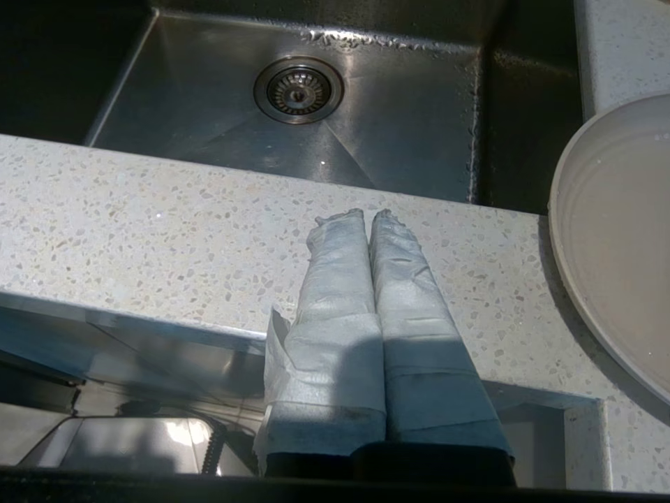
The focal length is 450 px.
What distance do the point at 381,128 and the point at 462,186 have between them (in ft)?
0.414

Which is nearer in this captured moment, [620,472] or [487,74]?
[620,472]

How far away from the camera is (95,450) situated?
2.536 ft

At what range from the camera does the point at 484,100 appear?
583 mm

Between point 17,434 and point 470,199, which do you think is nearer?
point 470,199

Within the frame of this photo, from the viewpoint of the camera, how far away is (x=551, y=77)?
390 mm

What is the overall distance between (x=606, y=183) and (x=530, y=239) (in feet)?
0.179

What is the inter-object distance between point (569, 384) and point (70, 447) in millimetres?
842

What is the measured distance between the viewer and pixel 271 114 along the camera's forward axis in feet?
1.914

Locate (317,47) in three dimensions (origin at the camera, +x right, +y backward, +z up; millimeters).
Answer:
(-25, -632, 284)

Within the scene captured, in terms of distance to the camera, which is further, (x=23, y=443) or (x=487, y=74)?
(x=23, y=443)

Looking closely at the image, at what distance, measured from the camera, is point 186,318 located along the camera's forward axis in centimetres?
23.5

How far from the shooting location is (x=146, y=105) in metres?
0.589

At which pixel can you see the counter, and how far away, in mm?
(116,224), 258 mm

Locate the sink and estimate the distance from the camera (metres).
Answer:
[397, 133], 0.571 metres

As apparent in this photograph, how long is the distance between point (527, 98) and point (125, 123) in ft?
1.559

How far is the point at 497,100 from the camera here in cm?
54.6

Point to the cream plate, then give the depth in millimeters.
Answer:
[634, 244], 250 millimeters

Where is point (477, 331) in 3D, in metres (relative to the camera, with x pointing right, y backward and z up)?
(0.073, -0.236, -0.041)

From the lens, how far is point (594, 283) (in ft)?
0.779
